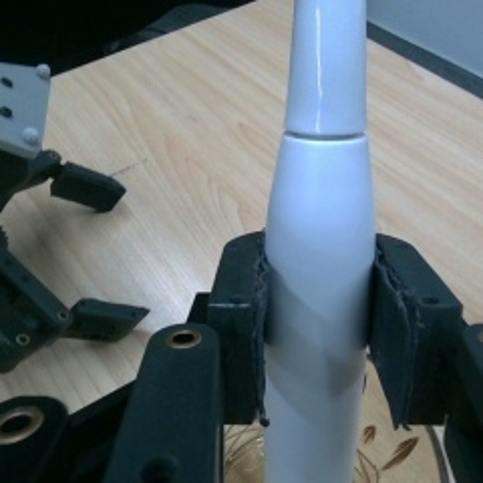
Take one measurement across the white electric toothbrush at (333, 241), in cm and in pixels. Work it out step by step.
Physical span ~ 2.2 cm
Opposite edges: (266, 241), (373, 241)
Apparent span = 373 - 266 = 107 px
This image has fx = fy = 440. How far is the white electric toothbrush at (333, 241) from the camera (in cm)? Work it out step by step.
Distance = focal length * physical span / apparent span = 440 * 2.2 / 107 = 9.0 cm
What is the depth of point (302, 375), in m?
0.09
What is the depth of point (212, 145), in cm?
33.8
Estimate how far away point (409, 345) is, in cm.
7.4
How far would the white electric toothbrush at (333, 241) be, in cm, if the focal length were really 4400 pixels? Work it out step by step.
Distance = focal length * physical span / apparent span = 4400 * 2.2 / 107 = 90.5 cm
